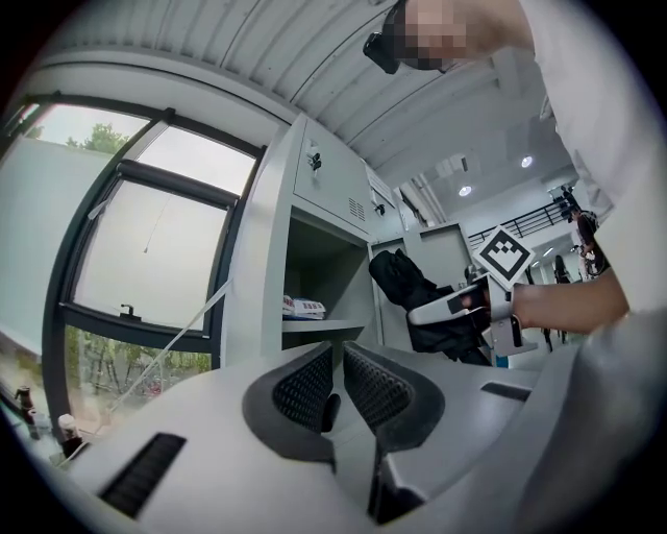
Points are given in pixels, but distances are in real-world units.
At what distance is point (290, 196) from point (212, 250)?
0.748m

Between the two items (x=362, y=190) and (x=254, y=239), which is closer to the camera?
(x=254, y=239)

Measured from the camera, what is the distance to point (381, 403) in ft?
0.215

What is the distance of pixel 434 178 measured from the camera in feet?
12.682

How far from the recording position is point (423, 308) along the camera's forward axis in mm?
199

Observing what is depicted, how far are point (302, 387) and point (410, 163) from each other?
203.7 cm

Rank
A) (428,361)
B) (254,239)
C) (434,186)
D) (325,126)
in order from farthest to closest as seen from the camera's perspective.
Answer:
(434,186) → (325,126) → (254,239) → (428,361)

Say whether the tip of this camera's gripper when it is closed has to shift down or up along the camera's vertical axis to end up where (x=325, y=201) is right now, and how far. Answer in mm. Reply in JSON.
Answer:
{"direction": "up", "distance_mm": 209}

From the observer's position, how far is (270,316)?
202 mm

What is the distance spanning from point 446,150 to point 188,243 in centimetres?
233.9

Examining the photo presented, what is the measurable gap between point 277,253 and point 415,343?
0.251m

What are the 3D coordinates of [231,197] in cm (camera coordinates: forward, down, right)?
(85.5, -44.0, -65.4)

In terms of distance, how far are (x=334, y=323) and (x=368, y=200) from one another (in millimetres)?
428

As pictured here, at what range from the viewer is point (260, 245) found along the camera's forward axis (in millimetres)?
281

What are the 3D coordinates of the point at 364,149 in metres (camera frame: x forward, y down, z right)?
(1.533, -1.329, 0.339)

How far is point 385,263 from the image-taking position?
26.6 centimetres

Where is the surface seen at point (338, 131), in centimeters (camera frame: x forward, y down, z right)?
(132.6, -138.3, 3.9)

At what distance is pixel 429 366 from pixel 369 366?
0.032 meters

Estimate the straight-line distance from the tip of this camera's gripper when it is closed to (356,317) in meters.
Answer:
0.338

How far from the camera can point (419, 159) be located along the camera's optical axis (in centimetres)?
140.7

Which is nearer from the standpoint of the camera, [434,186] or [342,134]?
[342,134]

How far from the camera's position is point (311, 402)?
73 millimetres

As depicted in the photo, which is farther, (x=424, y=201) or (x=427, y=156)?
(x=424, y=201)

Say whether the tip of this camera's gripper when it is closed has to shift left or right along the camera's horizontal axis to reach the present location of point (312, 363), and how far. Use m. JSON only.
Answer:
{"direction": "left", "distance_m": 0.021}

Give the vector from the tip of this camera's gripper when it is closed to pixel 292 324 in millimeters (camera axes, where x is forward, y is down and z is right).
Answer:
(156, 51, -83)

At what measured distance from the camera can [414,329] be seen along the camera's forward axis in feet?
0.674

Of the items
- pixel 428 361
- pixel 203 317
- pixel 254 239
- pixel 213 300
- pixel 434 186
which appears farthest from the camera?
pixel 434 186
